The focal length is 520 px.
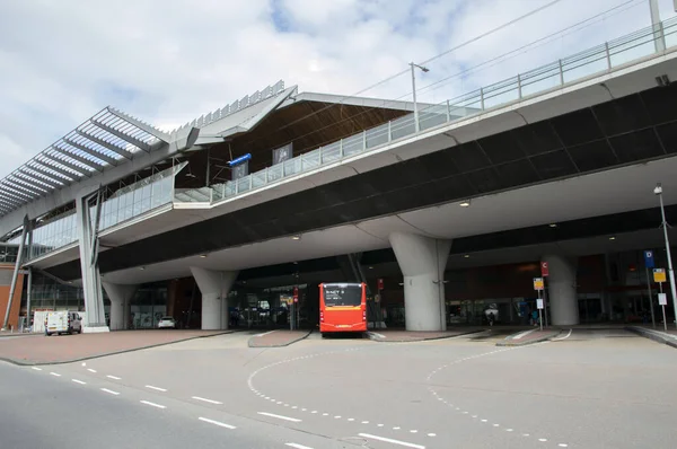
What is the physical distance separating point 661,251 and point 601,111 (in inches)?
1094

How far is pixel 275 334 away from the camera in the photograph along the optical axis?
3195cm

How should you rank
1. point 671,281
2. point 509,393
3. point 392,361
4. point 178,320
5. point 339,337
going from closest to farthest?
point 509,393 → point 392,361 → point 671,281 → point 339,337 → point 178,320

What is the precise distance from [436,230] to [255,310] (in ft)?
149

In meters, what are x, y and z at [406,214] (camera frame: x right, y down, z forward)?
(3.63, -0.51, 27.64)

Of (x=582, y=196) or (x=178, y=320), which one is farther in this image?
(x=178, y=320)

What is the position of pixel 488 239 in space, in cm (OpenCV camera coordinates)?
(1015, 103, 3534)

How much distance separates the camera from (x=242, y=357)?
19.7 m

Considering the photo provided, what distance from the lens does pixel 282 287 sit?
6688 cm

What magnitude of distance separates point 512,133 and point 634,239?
702 inches

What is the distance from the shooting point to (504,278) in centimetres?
4862

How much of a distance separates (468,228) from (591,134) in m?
11.4

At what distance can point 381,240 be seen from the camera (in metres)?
33.3

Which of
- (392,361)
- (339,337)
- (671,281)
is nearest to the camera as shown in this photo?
(392,361)

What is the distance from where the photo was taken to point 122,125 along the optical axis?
3300 centimetres

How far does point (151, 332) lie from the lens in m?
41.5

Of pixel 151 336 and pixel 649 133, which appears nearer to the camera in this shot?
pixel 649 133

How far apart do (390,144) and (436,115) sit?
2.40m

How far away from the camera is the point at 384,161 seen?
79.4 feet

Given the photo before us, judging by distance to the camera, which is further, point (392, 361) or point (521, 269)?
point (521, 269)

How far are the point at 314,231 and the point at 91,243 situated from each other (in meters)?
22.8

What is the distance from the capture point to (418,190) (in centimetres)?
2516

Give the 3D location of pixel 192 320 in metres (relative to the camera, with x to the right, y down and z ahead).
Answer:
(-19.16, 12.65, 68.25)
